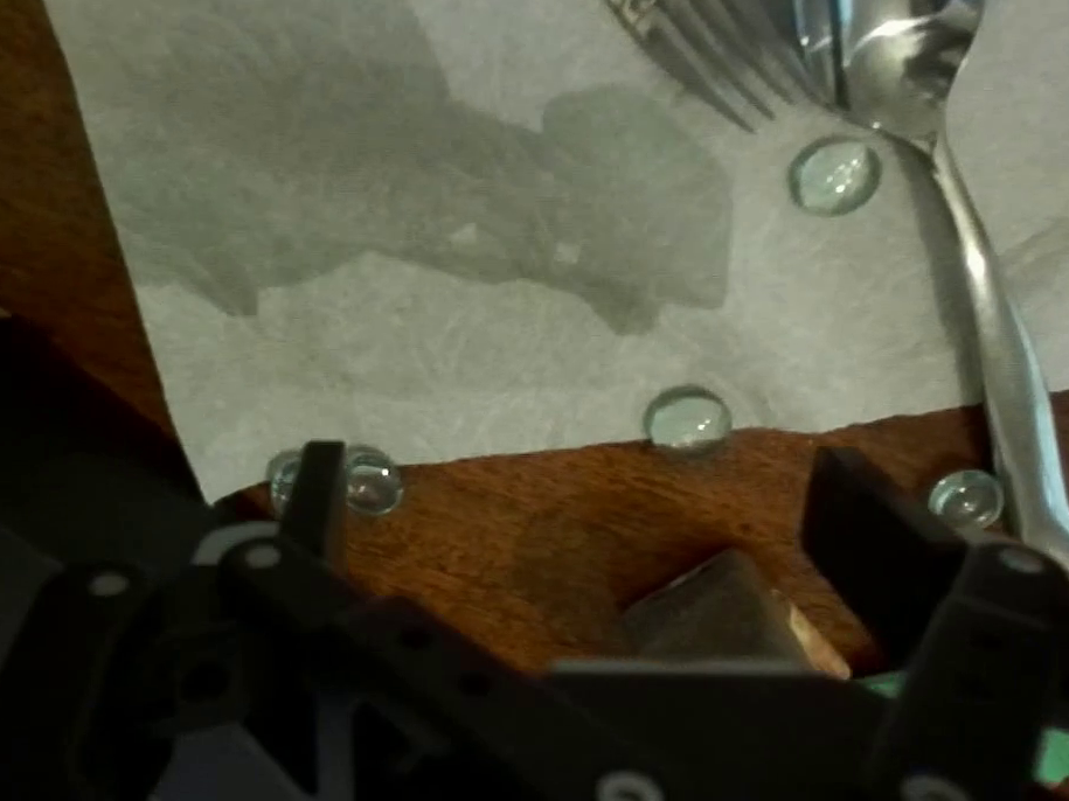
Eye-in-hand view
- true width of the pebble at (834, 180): 2.1 cm
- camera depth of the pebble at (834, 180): 20.3 cm
